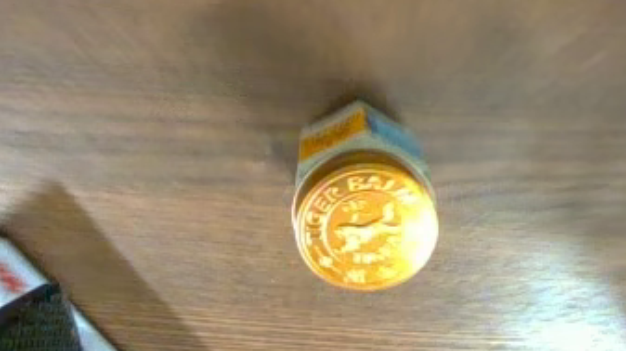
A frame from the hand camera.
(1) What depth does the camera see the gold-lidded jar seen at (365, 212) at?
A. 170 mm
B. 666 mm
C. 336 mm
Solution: A
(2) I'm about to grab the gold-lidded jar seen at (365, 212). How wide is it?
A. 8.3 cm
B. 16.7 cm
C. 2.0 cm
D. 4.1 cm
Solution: D
